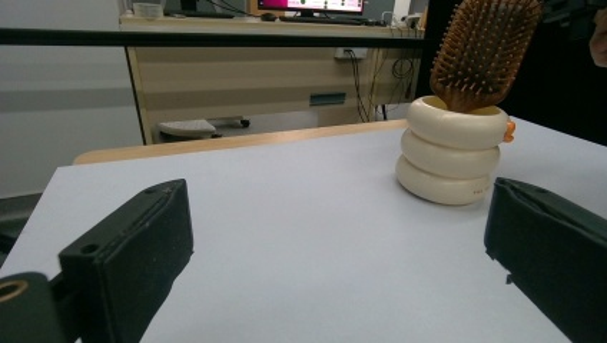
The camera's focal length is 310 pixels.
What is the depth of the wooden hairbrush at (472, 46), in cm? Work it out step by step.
Real size ≈ 8.2 cm
Edge pixels: (445, 34), (519, 66)
Size in pixels = √((519 - 445)² + (66 - 34)²) = 81 px
Distance = focal length × real size / size in pixels = 310 × 8.2 / 81 = 31.4 cm
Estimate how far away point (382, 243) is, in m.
0.274
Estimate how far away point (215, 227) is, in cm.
28.2
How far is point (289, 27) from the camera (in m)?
1.378
